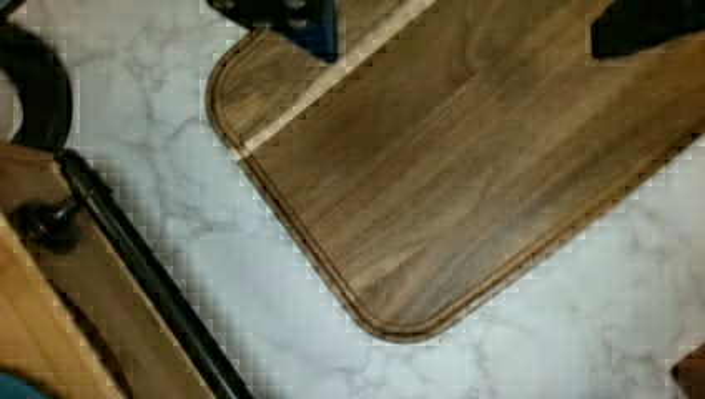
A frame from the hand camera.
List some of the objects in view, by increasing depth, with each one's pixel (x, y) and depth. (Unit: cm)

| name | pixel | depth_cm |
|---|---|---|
| wooden cutting board | [453, 147] | 43.4 |
| black curved handle | [42, 83] | 50.0 |

